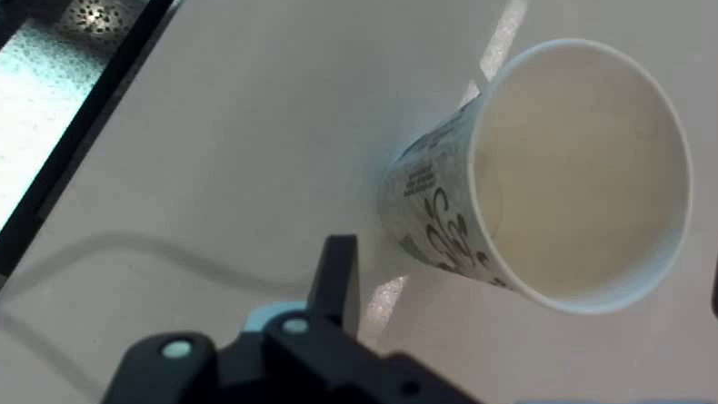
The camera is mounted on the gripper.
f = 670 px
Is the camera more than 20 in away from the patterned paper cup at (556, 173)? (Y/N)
N.
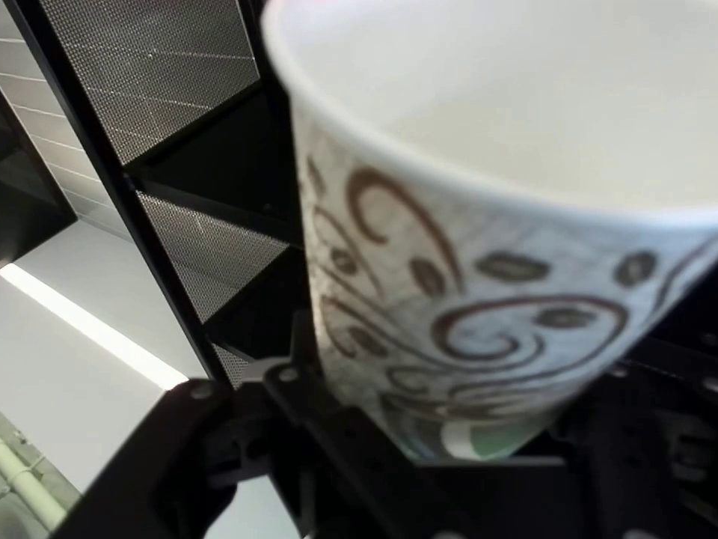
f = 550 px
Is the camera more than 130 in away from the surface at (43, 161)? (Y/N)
N.
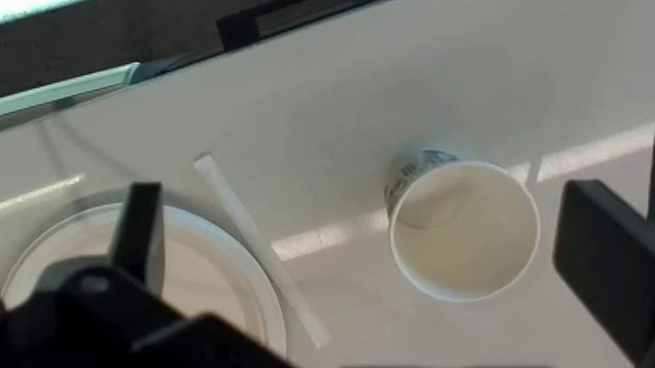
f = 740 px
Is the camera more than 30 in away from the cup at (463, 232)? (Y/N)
N.
